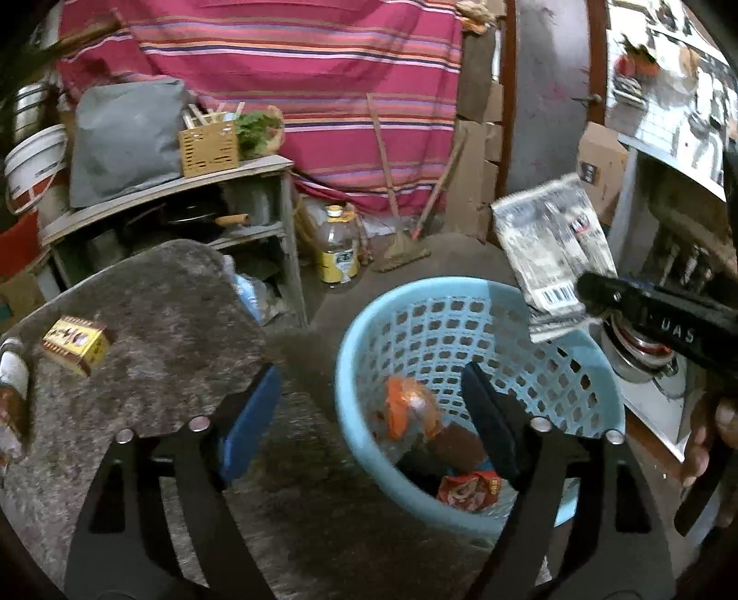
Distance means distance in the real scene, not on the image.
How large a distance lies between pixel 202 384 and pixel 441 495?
27.0 cm

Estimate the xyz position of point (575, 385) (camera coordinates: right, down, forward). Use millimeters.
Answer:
(211, 93, 224)

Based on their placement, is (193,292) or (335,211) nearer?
(193,292)

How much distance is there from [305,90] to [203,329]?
1.079 m

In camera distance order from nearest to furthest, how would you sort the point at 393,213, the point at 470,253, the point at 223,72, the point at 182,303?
the point at 182,303 < the point at 223,72 < the point at 393,213 < the point at 470,253

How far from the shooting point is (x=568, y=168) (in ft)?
3.335

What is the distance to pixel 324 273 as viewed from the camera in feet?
3.612

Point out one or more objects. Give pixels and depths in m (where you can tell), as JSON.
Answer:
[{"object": "yellow box", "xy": [76, 344]}, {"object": "yellow oil jug", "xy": [339, 249], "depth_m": 1.063}, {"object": "light blue perforated basket", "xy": [461, 323], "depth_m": 0.314}, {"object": "red packet", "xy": [468, 494], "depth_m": 0.266}, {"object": "shelf rack", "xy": [185, 208], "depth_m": 0.666}, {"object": "grey table", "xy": [162, 323], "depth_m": 0.226}]

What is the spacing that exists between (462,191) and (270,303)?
3.984 ft

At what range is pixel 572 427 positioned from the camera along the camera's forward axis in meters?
0.210

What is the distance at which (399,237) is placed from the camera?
134.0 cm

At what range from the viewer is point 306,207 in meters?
1.152

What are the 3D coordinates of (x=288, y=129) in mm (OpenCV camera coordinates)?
(-321, -654, 969)

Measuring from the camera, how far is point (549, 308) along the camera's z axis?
0.535 ft

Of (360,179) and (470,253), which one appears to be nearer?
(360,179)

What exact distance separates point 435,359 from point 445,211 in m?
1.422

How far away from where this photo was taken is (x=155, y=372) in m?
0.180

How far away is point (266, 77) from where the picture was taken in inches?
30.79
